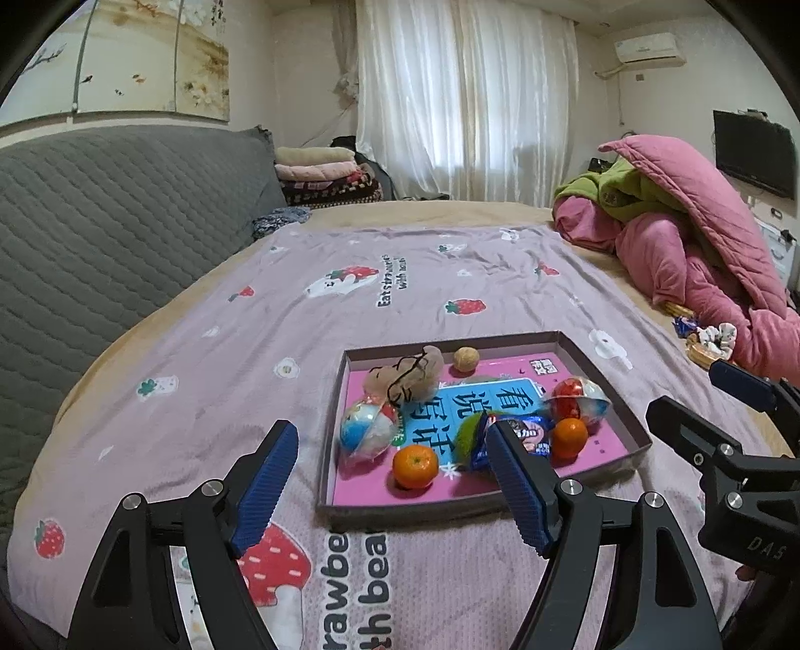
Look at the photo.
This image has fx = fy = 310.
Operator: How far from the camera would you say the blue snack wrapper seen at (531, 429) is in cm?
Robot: 23.3
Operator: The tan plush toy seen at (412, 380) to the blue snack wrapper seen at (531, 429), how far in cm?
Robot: 12.0
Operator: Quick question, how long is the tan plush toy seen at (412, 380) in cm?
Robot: 8.2
